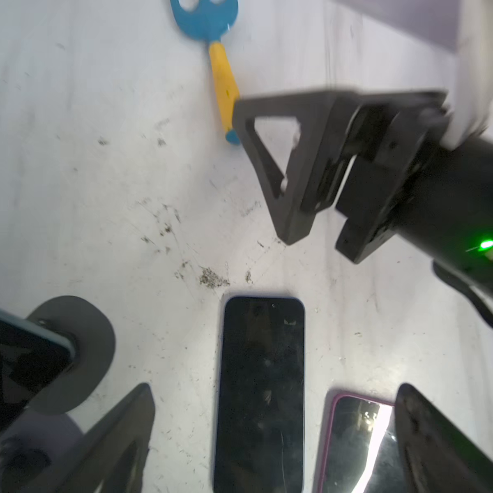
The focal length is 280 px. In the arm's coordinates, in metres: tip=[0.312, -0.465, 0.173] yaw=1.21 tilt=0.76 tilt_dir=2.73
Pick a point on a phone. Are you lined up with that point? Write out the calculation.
Phone: at (261, 384)
Going straight down, the gripper lands at: (270, 358)
Error right in the image ~ -0.007 m
Error up in the image ~ -0.020 m
Image right, in the arm's axes = (cos(yaw), sin(yaw)) = (cos(1.21), sin(1.21)) = (0.353, 0.936)
Image up, in the arm's axes = (-sin(yaw), cos(yaw)) = (-0.936, 0.353)
Move = error right * image right + error up * image up = -0.007 * (0.353, 0.936) + (-0.020) * (-0.936, 0.353) = (0.016, -0.014) m
Goal = tip + move = (0.312, -0.465) + (0.016, -0.014) = (0.328, -0.479) m
Length of the move = sqrt(0.016**2 + (-0.014)**2) = 0.021 m
Lined up (within 0.02 m)? 0.021 >= 0.02, so no
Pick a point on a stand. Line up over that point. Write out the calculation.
Stand: at (90, 341)
Going straight down, the gripper lands at: (270, 358)
Error right in the image ~ -0.152 m
Error up in the image ~ 0.013 m
Image right, in the arm's axes = (cos(yaw), sin(yaw)) = (cos(1.21), sin(1.21)) = (0.353, 0.936)
Image up, in the arm's axes = (-sin(yaw), cos(yaw)) = (-0.936, 0.353)
Move = error right * image right + error up * image up = -0.152 * (0.353, 0.936) + 0.013 * (-0.936, 0.353) = (-0.066, -0.138) m
Goal = tip + move = (0.312, -0.465) + (-0.066, -0.138) = (0.246, -0.603) m
Length of the move = sqrt((-0.066)**2 + (-0.138)**2) = 0.153 m
Lined up before moving (within 0.02 m)? 0.153 >= 0.02, so no
